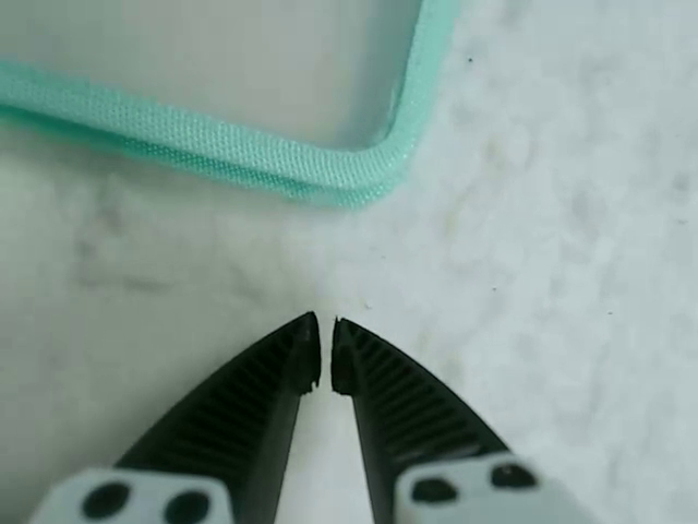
The surface at (434,464) sits 8.4 cm from the camera.
Measured in 3D, the distance from the surface at (509,382) to the surface at (469,443) is 9.7 cm.
Looking through the camera, the surface at (469,443) is about 9.1 cm away.
